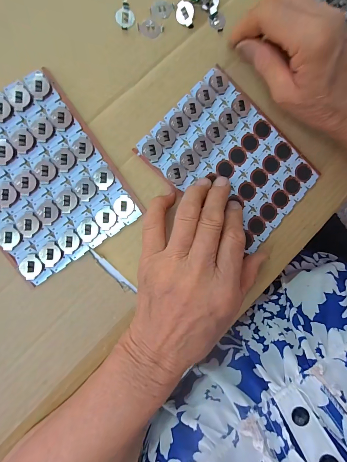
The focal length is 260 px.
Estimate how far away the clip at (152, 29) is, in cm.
23.5
